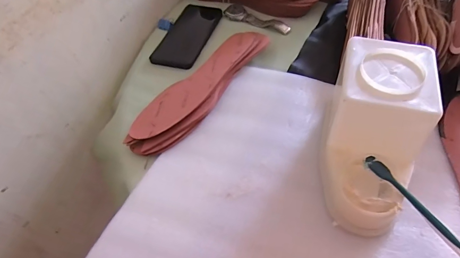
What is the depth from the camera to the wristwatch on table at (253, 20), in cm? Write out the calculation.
Edges: (223, 10), (291, 28)
Physical span parallel to the image plane ≈ 13.0 cm
Span in pixels = √((291 - 223)² + (28 - 10)²) = 70 px
Focal length ≈ 320 px
Distance from the camera = focal length · physical span / span in pixels = 320 · 13.0 / 70 = 59.4 cm
